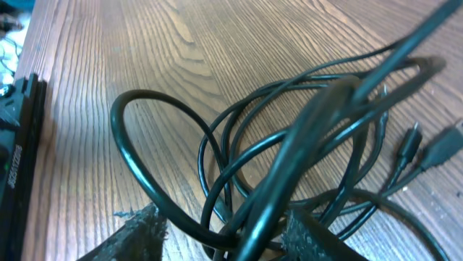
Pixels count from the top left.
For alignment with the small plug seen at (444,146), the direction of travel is right.
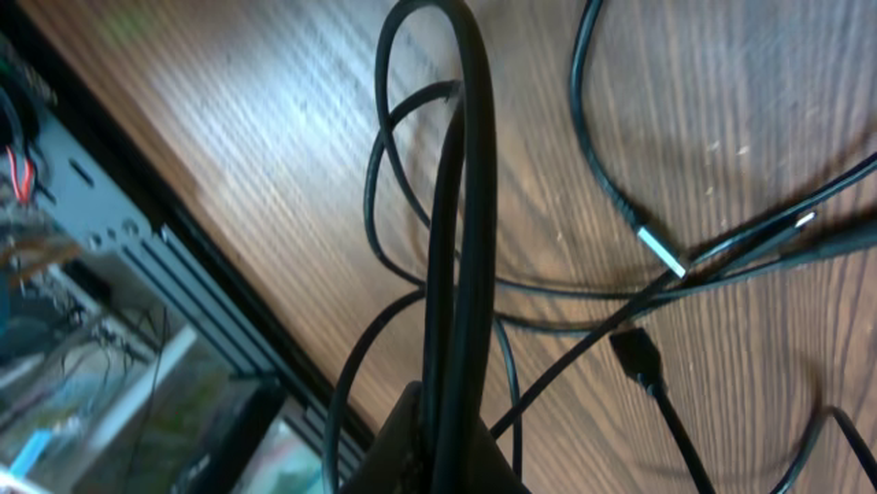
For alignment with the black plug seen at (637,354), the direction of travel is right.
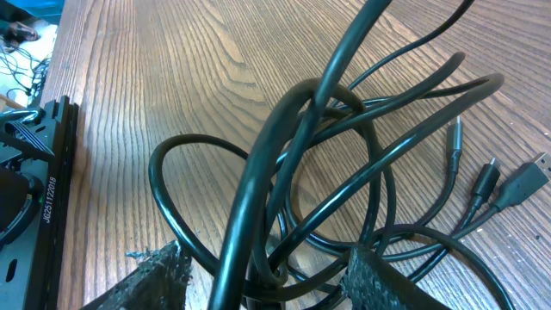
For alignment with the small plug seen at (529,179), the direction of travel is right.
